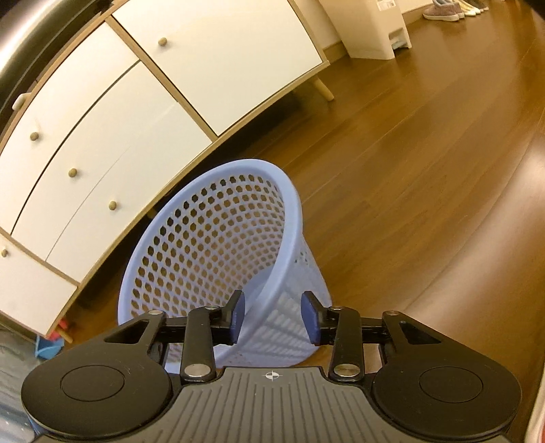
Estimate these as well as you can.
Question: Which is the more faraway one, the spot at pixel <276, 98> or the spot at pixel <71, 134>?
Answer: spot at pixel <276, 98>

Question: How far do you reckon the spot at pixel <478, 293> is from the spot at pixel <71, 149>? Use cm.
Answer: 80.8

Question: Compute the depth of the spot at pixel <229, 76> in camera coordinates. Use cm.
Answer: 50.2

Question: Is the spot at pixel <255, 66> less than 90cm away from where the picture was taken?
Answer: Yep.

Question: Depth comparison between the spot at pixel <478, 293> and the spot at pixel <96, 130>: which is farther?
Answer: spot at pixel <96, 130>

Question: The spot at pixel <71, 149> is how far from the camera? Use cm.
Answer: 41.5

